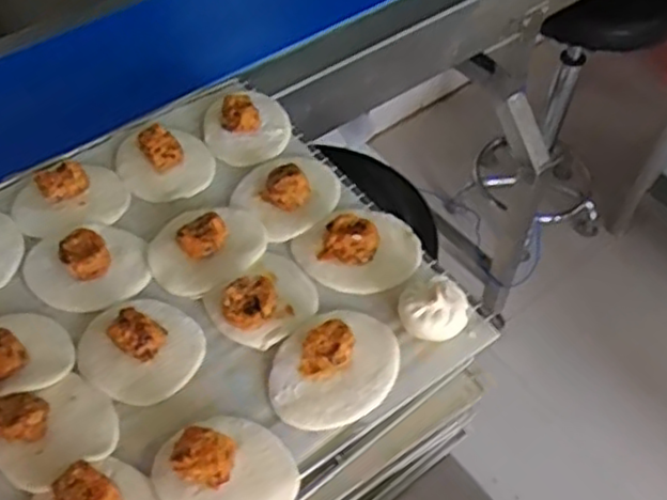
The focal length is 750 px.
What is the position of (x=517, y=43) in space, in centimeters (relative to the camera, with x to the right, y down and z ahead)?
(26.8, -30.1, 110.8)

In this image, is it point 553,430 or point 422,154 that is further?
point 422,154

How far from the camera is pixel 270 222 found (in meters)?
0.671

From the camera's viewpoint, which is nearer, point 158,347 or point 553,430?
point 158,347

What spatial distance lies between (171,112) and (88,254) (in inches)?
8.24

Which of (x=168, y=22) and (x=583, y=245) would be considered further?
(x=583, y=245)

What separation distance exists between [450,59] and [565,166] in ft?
3.054

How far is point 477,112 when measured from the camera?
2.097 meters

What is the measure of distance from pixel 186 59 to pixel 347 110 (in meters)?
0.231

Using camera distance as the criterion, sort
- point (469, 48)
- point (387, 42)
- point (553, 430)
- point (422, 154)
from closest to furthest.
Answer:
1. point (387, 42)
2. point (469, 48)
3. point (553, 430)
4. point (422, 154)

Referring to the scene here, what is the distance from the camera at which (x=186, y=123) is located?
2.483 ft

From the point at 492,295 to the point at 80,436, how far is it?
1.087 m

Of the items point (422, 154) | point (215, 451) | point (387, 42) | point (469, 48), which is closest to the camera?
point (215, 451)

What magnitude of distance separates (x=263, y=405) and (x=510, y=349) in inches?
44.49

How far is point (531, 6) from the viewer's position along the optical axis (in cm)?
107.0

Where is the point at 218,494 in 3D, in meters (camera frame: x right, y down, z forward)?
(-0.080, 0.170, 0.519)

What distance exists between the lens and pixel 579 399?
1607 mm

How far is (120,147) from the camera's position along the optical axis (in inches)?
28.34

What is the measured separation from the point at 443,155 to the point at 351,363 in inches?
64.03

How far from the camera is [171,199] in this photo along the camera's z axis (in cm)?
69.1

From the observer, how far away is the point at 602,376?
5.418 ft

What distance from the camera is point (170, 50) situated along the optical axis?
974 millimetres

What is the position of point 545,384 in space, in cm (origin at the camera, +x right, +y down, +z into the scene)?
(44.5, 28.2, 160.3)
